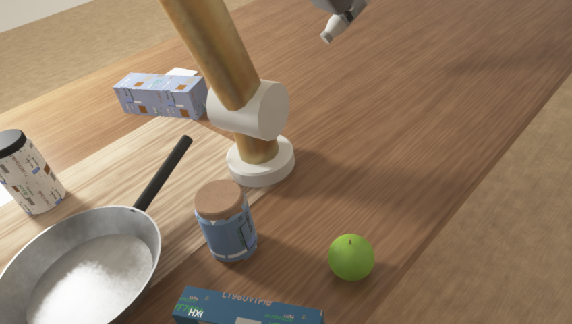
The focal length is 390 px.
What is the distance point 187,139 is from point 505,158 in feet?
4.882

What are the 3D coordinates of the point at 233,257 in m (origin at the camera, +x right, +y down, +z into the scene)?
(-0.078, 0.140, 0.567)

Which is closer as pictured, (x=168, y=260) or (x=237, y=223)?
(x=237, y=223)

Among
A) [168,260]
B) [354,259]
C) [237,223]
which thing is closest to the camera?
[354,259]

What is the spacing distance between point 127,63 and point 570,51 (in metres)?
1.212

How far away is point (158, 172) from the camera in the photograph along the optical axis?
0.680m

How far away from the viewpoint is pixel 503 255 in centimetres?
132.8

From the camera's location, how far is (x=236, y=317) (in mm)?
477

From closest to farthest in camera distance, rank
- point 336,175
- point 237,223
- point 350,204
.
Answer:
point 237,223
point 350,204
point 336,175

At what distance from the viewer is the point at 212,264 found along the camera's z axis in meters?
0.588

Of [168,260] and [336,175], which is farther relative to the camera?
[336,175]

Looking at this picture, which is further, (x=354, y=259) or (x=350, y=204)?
(x=350, y=204)

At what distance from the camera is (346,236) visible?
1.725ft

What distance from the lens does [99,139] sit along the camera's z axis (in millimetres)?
903

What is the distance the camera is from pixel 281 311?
0.475 meters

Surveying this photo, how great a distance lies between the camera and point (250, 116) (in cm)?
60.5

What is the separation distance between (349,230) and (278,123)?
21.2 centimetres

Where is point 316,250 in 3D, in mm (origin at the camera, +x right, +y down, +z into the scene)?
(45, 132, 583)

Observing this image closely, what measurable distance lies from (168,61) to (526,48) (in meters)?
0.983

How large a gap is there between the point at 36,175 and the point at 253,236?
1.371ft

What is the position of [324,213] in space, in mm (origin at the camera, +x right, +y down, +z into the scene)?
(64, 85, 635)

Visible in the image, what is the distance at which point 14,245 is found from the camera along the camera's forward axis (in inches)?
26.54

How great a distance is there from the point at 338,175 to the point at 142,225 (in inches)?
13.61
